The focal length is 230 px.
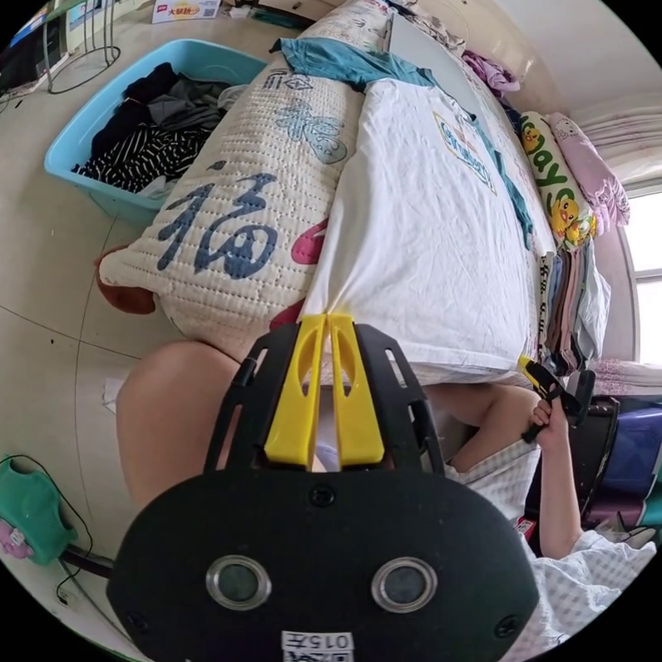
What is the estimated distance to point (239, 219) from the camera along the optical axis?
16.1cm

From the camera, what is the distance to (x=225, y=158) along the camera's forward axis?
0.539 feet

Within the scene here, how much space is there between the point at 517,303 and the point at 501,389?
0.777ft

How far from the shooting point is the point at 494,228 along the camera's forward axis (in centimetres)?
37.2

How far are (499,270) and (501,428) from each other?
382mm

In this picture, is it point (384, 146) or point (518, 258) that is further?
point (518, 258)

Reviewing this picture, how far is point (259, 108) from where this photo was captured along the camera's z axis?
0.178 m

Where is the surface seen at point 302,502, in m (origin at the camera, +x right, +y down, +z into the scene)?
(-0.007, 0.041, 0.047)

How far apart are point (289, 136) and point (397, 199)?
5.32 inches

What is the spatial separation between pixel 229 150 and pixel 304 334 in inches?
7.83

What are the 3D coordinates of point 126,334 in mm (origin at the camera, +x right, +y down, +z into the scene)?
(-587, 24, 518)

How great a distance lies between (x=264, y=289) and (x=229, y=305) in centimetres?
3.1

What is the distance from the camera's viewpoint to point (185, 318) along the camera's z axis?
0.176m

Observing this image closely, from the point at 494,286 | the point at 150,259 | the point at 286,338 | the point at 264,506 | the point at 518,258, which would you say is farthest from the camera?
the point at 518,258

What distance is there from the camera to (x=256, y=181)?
16.6cm

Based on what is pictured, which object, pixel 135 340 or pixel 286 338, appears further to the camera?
pixel 135 340

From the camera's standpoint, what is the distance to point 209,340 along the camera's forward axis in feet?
0.606

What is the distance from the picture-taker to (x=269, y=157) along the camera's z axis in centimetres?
17.1

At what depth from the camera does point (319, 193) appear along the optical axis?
19.4 centimetres

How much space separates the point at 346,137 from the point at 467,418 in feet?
2.264

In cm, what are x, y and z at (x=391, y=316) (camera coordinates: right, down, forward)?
(5.9, -1.4, 22.5)

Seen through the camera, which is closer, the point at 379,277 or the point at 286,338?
the point at 286,338

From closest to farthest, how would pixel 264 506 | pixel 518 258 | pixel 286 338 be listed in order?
pixel 264 506, pixel 286 338, pixel 518 258
